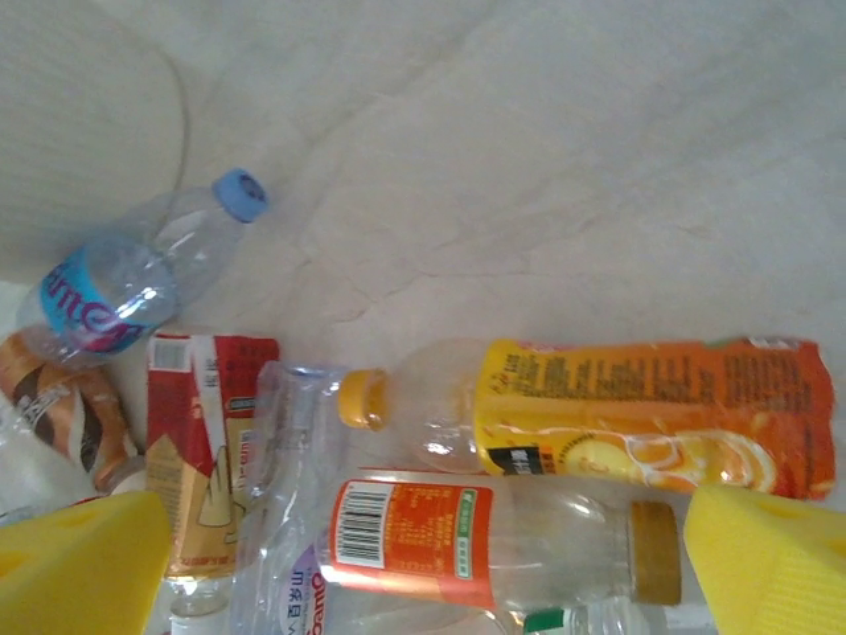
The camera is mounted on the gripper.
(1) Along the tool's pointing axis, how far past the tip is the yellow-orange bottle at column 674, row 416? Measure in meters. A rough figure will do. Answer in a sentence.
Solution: The along-axis distance from the fingertips to the yellow-orange bottle at column 674, row 416 works out to 0.08 meters.
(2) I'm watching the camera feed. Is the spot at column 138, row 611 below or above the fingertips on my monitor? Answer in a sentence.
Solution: The spot at column 138, row 611 appears below the fingertips in the image.
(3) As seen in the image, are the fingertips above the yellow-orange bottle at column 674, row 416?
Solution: No.
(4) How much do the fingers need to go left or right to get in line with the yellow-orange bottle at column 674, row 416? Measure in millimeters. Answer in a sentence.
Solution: To line the gripper up with the yellow-orange bottle at column 674, row 416, it needs to move 90 millimeters right.
